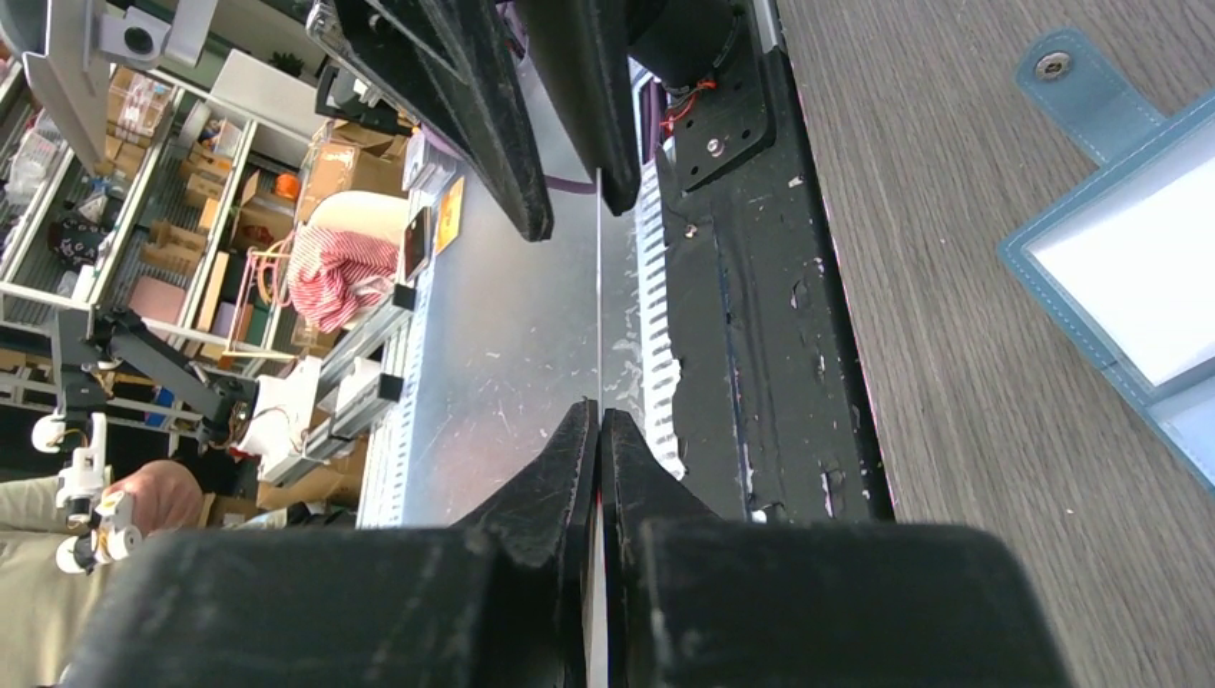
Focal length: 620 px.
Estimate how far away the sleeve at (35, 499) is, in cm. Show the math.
Actual span ≈ 13.4 cm
Opposite edges: (35, 479), (35, 531)
Span in the image = 531 - 479 = 52 px
Distance from the camera = focal length * actual span / span in the image = 620 * 13.4 / 52 = 159.8 cm
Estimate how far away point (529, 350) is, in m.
0.496
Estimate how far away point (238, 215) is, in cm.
356.4
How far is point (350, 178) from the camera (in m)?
2.983
